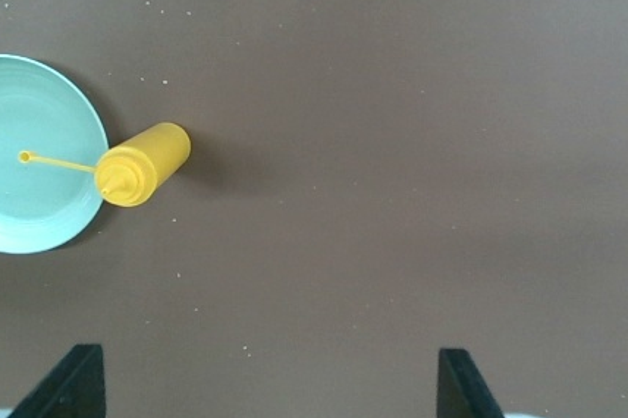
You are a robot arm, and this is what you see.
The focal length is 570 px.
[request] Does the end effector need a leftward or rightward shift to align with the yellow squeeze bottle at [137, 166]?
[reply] Left.
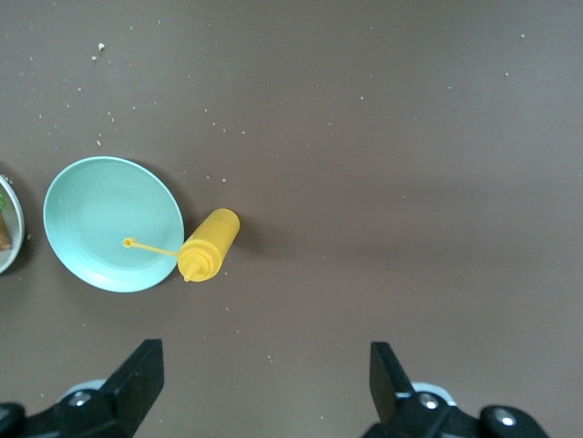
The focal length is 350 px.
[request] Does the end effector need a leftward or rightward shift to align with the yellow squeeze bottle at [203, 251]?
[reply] Left.
